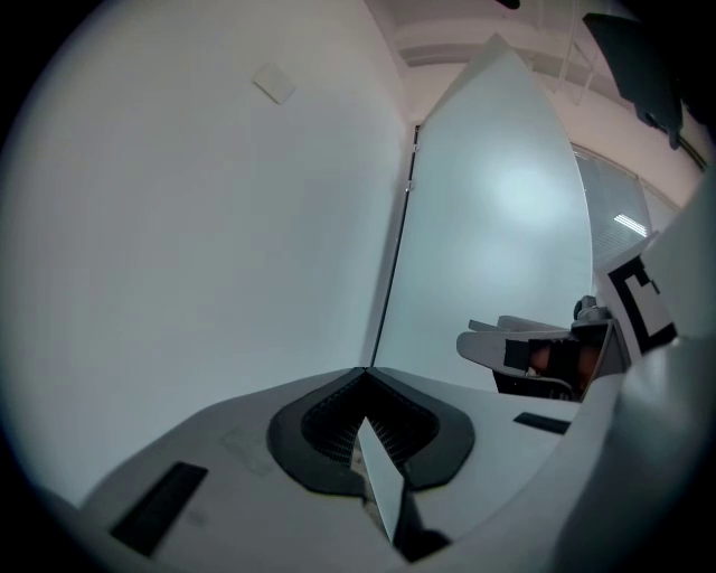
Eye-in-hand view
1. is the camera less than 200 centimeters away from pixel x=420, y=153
Yes.
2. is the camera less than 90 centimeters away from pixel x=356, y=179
Yes.
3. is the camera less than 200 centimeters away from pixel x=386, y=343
Yes.
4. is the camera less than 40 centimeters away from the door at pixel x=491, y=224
No.
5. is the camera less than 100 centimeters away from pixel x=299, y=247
Yes.
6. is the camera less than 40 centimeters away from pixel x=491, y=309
No.
